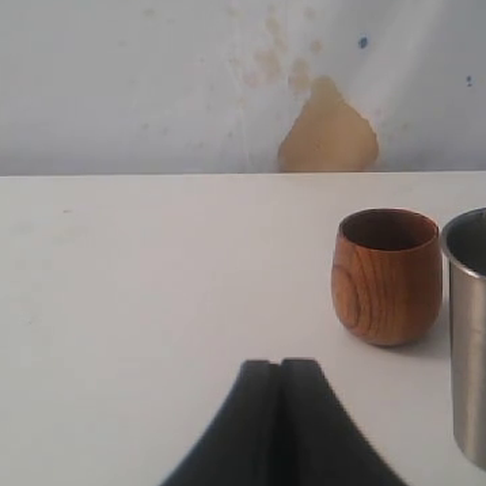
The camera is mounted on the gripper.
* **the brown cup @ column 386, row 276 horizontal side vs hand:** right
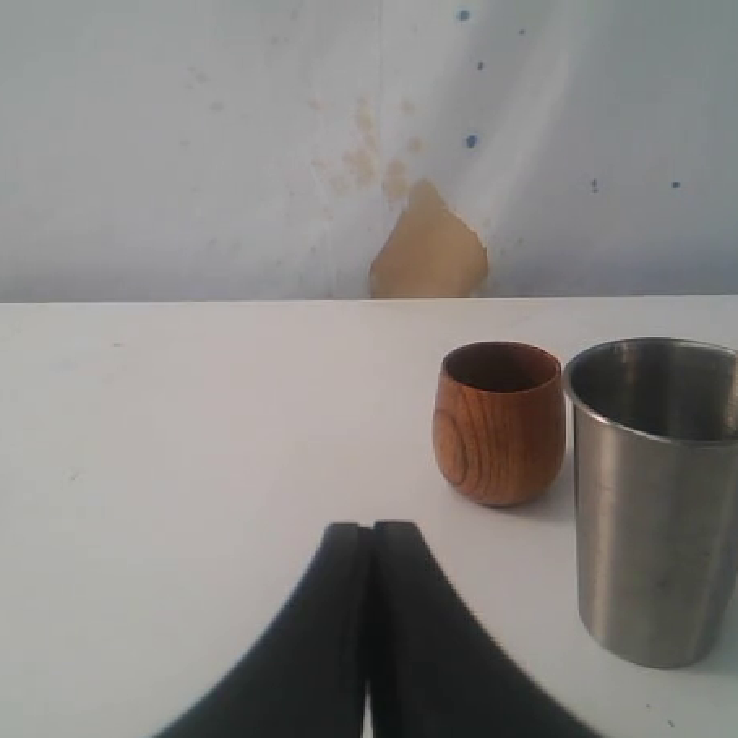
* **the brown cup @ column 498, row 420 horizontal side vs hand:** right
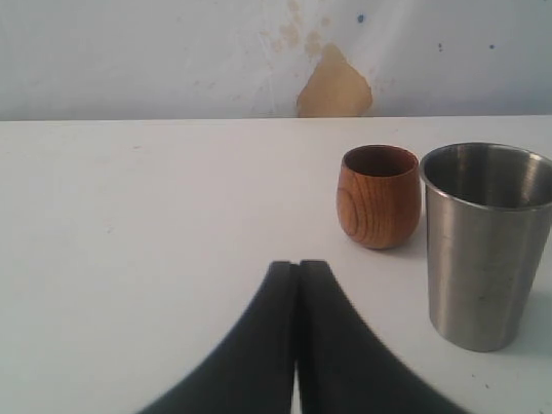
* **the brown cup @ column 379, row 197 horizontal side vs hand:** right
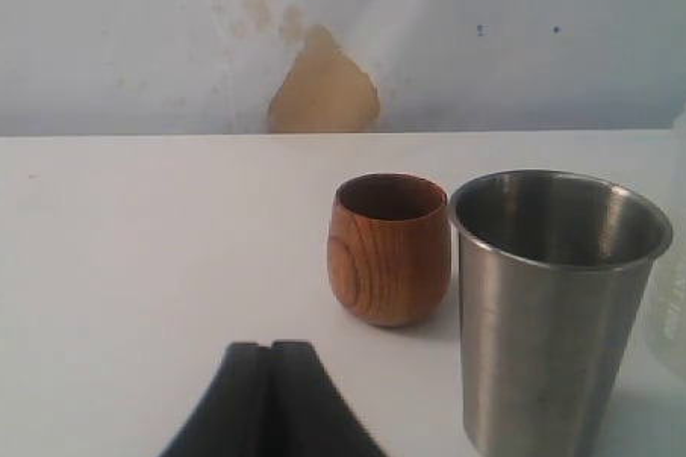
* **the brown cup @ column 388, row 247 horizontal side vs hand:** right
